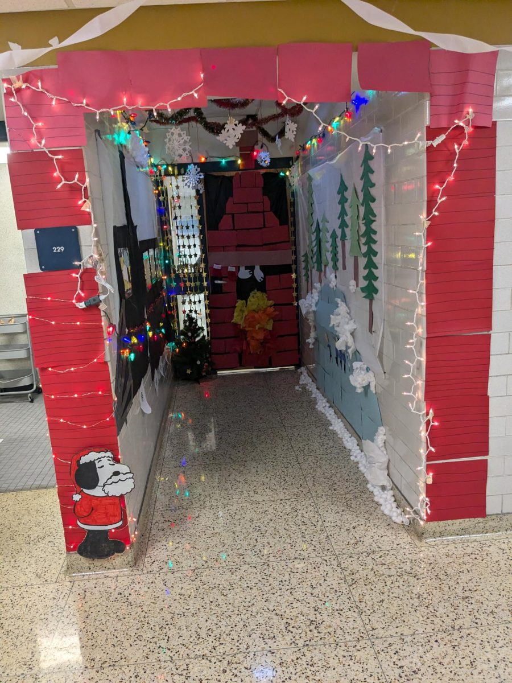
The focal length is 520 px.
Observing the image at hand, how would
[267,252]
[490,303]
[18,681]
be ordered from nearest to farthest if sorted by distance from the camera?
[18,681] → [490,303] → [267,252]

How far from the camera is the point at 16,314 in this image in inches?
233

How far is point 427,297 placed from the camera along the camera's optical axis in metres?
2.49

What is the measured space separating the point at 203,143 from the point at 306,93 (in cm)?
350

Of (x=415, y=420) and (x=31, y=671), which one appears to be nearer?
(x=31, y=671)

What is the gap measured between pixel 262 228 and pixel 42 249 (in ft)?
11.8

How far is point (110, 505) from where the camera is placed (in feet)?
8.46

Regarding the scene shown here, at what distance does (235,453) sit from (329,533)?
3.99ft

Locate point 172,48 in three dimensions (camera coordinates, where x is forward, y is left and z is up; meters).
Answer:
(2.23, 0.36, 1.26)

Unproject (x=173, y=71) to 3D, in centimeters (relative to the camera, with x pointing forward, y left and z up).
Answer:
(219, 35, 113)

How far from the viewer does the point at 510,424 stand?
265 centimetres

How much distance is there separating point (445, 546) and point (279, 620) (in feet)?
3.22

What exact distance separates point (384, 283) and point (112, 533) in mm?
1991

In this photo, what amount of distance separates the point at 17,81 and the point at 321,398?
11.5 ft

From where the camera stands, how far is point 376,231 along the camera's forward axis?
9.96 feet

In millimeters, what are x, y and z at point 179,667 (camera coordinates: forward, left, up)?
(2029, 298, -1271)

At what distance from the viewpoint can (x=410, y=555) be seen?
2607mm

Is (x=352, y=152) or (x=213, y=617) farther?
(x=352, y=152)

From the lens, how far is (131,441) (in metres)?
2.99

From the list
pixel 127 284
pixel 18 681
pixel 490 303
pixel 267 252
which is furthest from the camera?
pixel 267 252

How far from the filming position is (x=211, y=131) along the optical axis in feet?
14.8

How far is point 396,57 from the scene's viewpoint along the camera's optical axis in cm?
222

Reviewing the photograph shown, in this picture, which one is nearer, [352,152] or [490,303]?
[490,303]
